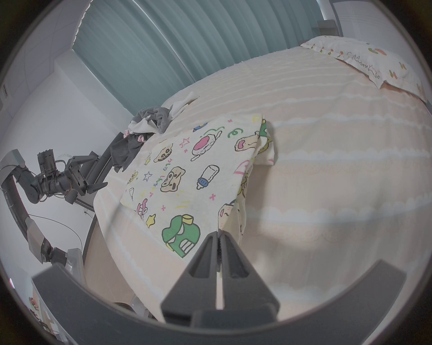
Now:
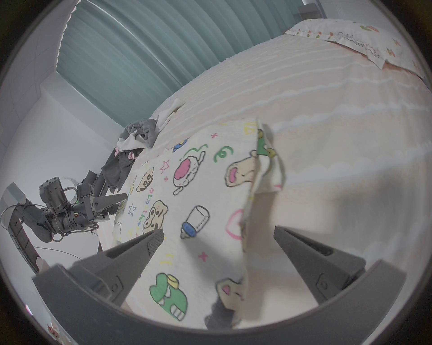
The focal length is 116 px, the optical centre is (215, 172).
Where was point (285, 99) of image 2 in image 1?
[286, 105]
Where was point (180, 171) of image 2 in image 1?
[199, 144]
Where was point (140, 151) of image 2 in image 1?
[150, 135]
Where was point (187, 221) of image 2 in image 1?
[201, 176]
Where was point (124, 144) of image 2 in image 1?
[136, 127]
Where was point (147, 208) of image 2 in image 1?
[165, 173]
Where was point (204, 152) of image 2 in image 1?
[221, 131]
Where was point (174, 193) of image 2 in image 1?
[191, 160]
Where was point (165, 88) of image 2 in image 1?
[178, 80]
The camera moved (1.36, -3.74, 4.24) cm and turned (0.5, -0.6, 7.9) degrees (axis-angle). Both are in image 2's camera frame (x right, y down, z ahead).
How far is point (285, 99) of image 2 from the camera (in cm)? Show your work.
Same point in image 1: (286, 105)
Lens distortion: too large to triangulate
Depth ≈ 15.1 cm
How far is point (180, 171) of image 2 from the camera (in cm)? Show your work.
Same point in image 1: (199, 144)
Lens distortion: small
Without the rotation = (199, 144) rotated by (-0.5, 0.6, -7.9) degrees = (197, 147)
Disparity in y = 147 - 171 = -24 px
Pixels from centre = 147 - 172 = -25 px
Depth = (focal length × move down - pixels from centre × move ahead) / disparity = (116 × (-3.74) - (-25) × 4.24) / (-24) = (-433.84 - (-106)) / (-24) = -327.84 / (-24) = 13.7 cm
